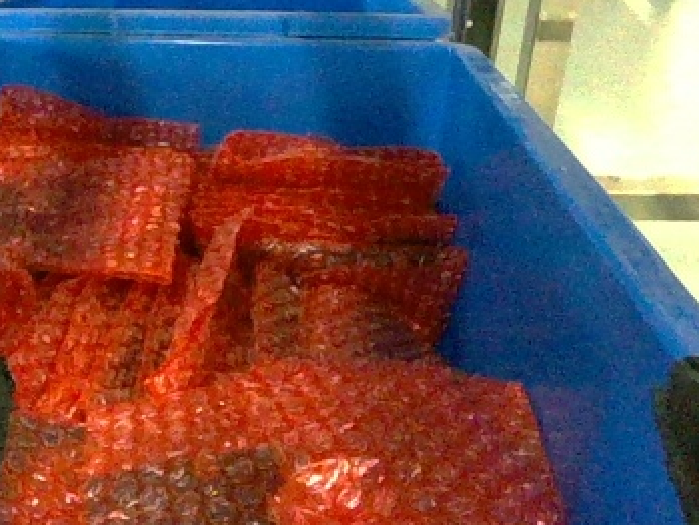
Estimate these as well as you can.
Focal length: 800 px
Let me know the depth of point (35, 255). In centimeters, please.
39.3
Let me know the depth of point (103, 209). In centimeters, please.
42.7
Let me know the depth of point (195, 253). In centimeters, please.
43.6
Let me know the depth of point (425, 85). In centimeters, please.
53.8
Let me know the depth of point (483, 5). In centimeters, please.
80.1
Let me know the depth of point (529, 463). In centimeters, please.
28.4
